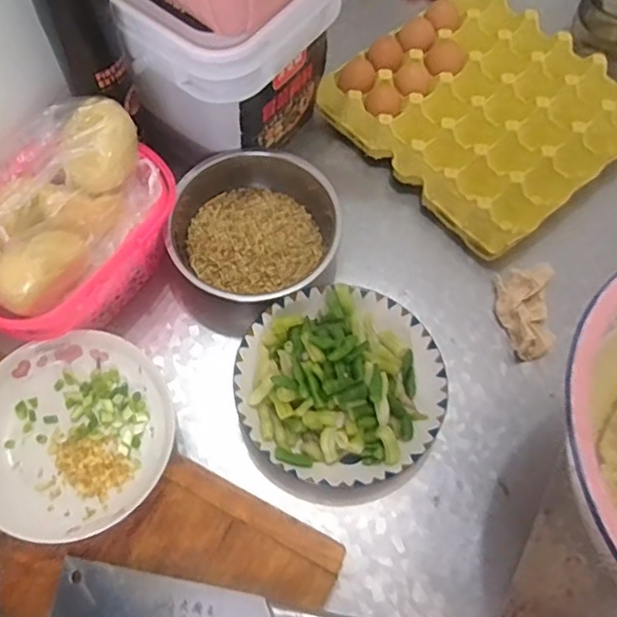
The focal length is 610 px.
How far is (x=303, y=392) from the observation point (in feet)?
1.891

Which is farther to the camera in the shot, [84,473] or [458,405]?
[458,405]

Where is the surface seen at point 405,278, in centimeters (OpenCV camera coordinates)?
(10.4, -3.2, 69.0)

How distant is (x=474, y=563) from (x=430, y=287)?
0.283 metres

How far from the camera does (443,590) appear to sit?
1.833 feet

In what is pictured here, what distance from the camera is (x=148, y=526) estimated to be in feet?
1.747

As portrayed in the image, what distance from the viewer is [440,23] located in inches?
30.92

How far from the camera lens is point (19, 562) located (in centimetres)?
51.1

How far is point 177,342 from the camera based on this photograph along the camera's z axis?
64.3 centimetres

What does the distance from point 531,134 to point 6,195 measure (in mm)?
569

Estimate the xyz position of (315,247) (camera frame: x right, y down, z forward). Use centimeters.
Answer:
(0.4, -6.6, 67.3)

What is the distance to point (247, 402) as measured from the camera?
587 mm

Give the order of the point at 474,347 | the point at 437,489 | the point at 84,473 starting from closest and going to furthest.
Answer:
the point at 84,473
the point at 437,489
the point at 474,347

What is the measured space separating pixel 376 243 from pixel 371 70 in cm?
21.2

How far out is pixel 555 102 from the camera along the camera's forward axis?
0.740 m

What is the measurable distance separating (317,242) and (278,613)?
373mm

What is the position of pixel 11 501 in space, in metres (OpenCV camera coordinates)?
(-0.268, 0.174, 0.521)

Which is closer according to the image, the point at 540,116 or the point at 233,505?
the point at 233,505

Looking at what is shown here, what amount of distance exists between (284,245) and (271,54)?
0.626 feet

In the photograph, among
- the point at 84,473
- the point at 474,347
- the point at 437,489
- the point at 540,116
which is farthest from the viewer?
the point at 540,116

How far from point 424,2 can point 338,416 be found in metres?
0.611

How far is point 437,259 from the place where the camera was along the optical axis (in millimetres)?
707

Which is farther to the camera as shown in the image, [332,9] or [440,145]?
[440,145]
